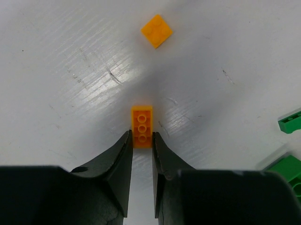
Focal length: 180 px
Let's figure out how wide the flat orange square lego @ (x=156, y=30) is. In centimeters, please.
roughly 1.7 centimetres
